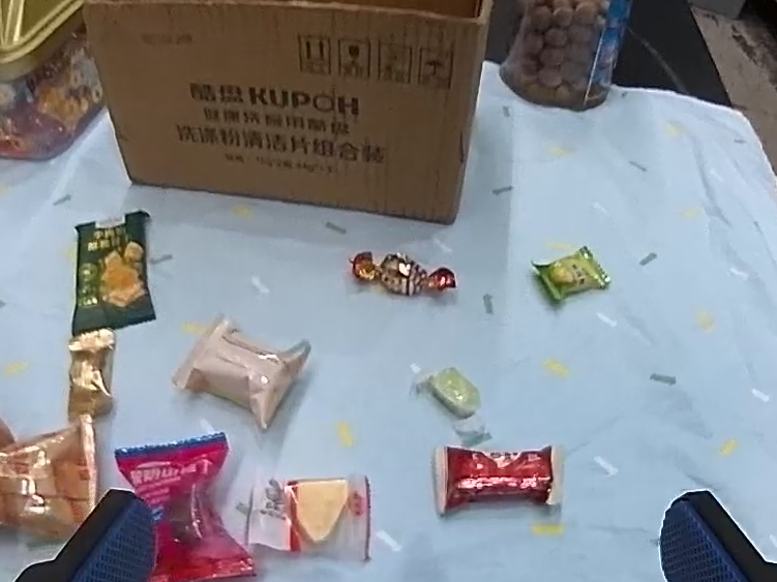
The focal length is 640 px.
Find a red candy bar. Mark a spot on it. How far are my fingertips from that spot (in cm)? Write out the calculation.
Where the fingertips would meet: pixel (414, 483), depth ~ 12.9 cm
Red candy bar: pixel (465, 475), depth ~ 29.4 cm
Ahead = object depth - fingertip depth = 29.4 - 12.9 = 16.5 cm
Right of the fingertips ~ 2.5 cm
Down from the fingertips ~ 4.2 cm
Total distance = sqrt(ahead**2 + right**2 + down**2) = sqrt(16.5**2 + 2.5**2 + 4.2**2) = 17.2 cm
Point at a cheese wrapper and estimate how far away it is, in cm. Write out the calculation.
Location: (322, 517)
Opposite edges: (250, 508), (371, 518)
Span in the image = sqrt((371 - 250)**2 + (518 - 508)**2) = 121 px
True span ~ 5.7 cm
Distance = focal length * true span / span in the image = 640 * 5.7 / 121 = 30.1 cm
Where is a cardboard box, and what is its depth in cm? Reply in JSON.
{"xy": [298, 60], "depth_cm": 31.9}
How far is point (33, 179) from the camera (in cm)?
42.3
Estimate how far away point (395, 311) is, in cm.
36.8
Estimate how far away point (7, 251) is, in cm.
38.2
